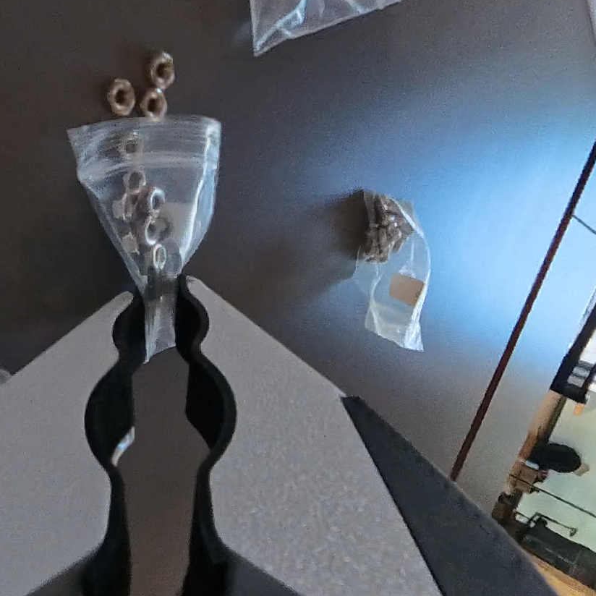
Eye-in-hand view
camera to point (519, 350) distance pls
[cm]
Estimated at 46.2 centimetres.
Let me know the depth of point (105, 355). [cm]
It's about 10.1 centimetres away.
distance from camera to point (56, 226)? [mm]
It's about 125 millimetres away.
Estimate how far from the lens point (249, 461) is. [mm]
84 millimetres or so.
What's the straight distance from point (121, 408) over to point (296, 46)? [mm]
Around 117 millimetres.
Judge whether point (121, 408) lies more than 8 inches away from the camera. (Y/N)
N
